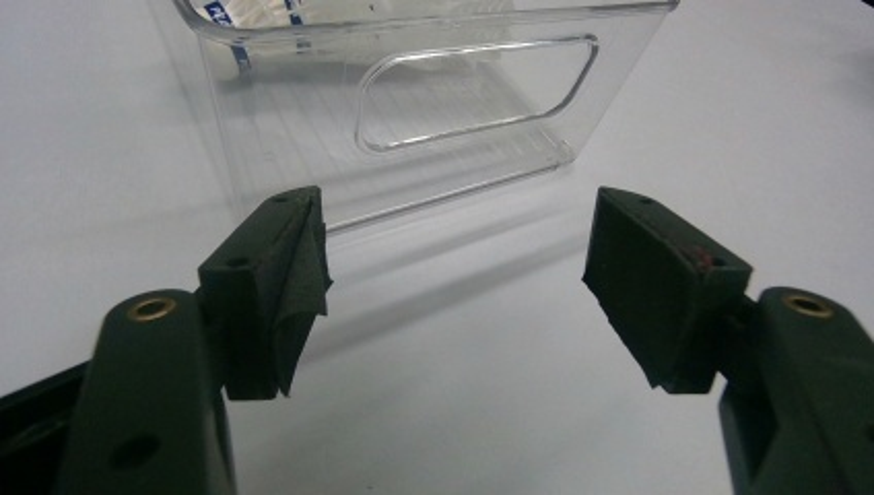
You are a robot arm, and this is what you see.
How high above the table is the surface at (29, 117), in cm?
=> 0.0 centimeters
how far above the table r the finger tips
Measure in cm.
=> 5.4 centimeters
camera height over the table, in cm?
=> 13.5 centimeters
